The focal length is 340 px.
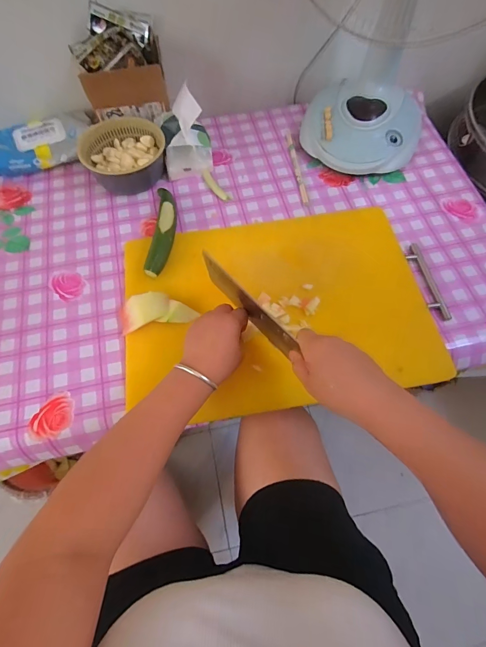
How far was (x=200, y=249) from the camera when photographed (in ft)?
1.92

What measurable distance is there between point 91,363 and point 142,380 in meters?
0.09

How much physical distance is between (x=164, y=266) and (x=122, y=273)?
79 mm

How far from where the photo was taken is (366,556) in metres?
0.52

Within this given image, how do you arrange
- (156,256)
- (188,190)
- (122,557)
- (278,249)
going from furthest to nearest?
(188,190) > (278,249) > (156,256) > (122,557)

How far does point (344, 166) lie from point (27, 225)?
0.61 meters

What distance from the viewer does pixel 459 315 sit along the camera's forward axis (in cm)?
53.9

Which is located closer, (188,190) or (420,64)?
(188,190)

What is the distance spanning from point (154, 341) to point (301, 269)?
0.915ft

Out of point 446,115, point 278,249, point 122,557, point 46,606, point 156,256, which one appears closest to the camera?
point 46,606

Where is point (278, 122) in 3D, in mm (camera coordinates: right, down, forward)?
(79, -451, 753)

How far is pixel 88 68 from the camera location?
58.4 centimetres

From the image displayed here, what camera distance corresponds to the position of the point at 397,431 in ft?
1.02

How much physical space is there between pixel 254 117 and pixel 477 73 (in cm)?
60.2

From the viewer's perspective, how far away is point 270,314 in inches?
20.62

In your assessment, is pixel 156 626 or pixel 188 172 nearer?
pixel 156 626

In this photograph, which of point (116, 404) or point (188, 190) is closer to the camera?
point (116, 404)

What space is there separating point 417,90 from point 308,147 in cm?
36.6

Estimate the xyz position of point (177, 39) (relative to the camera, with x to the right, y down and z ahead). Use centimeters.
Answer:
(-13.5, -59.1, 69.7)

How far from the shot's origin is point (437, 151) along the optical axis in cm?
70.0

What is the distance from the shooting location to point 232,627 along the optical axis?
10.42 inches

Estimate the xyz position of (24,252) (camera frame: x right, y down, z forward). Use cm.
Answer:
(-39.0, -12.7, 59.7)

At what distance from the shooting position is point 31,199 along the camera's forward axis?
65.7 centimetres
